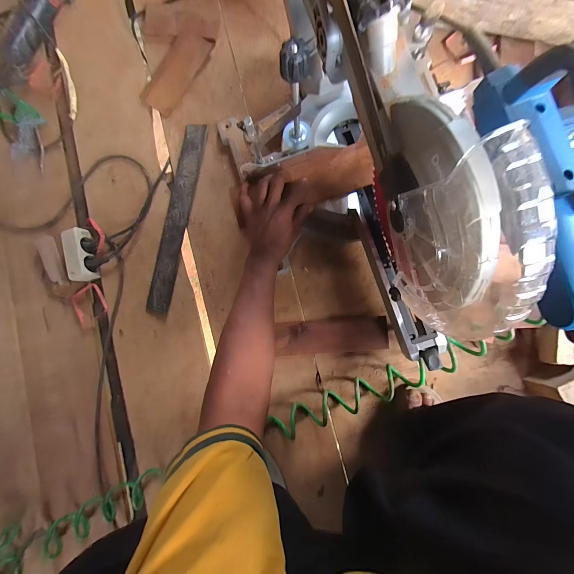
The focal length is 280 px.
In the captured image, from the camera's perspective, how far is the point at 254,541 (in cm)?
21.4

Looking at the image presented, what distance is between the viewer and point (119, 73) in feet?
2.026

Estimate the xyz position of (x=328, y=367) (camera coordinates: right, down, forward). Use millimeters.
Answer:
(82, 159, 545)

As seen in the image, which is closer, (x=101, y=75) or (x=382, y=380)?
(x=382, y=380)

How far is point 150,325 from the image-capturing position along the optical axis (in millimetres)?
565

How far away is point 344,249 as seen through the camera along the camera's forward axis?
0.556 meters

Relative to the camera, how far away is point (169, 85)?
0.586 m

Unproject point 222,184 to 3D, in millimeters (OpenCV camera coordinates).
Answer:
(-137, -215, 577)

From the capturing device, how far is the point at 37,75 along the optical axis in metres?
0.619

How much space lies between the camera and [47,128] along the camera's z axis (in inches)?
24.16

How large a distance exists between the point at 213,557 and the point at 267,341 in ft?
0.749

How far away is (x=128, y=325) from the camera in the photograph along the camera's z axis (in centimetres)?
57.1

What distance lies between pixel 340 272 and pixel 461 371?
29.6cm

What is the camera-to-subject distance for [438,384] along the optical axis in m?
0.535

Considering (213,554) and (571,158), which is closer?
(213,554)

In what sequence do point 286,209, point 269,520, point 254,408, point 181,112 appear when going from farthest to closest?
point 181,112
point 286,209
point 254,408
point 269,520

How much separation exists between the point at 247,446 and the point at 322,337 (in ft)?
1.012

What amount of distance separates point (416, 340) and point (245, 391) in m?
0.304

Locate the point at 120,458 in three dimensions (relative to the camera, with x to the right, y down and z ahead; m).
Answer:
(-0.348, 0.361, 0.560)

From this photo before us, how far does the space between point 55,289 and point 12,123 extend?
40.2 cm

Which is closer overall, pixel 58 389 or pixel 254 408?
pixel 254 408

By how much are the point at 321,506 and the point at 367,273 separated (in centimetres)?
45.9

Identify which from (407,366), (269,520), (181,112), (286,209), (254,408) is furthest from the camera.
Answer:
(181,112)
